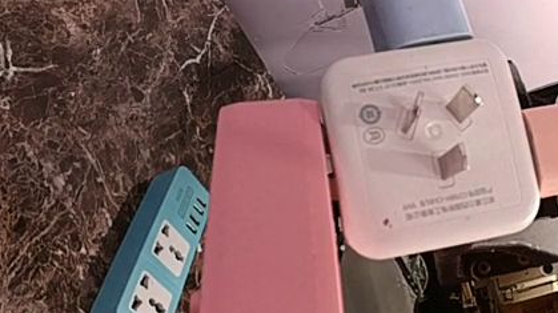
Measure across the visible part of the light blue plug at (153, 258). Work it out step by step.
True span ≈ 5.6 cm
Opposite edges: (120, 247), (189, 270)
Span in the image = √((189 − 120)² + (270 − 247)²) = 73 px
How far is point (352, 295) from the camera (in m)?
0.706
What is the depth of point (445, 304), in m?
3.520
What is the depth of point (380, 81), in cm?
12.1
